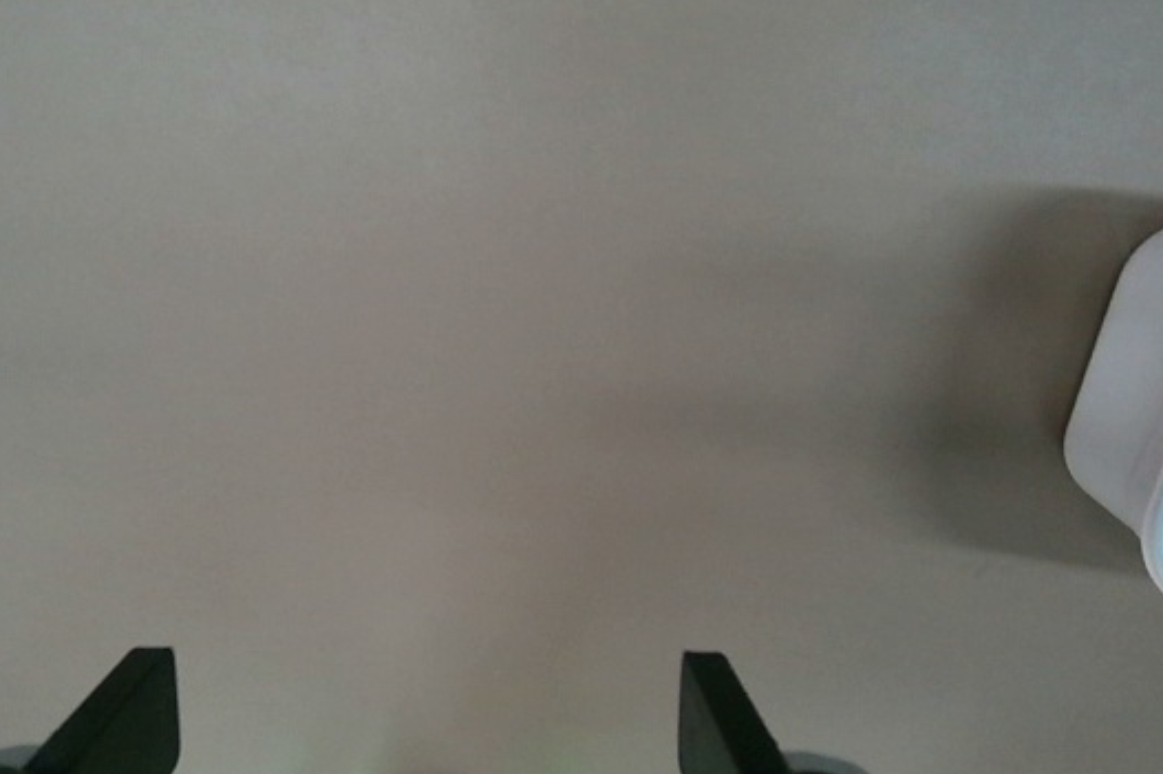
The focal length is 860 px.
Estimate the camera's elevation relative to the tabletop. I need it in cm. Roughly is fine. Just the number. 59
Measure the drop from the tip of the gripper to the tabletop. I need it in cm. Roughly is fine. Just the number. 45
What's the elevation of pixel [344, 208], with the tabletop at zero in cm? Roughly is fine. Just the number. 0
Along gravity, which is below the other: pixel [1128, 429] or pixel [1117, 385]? pixel [1117, 385]
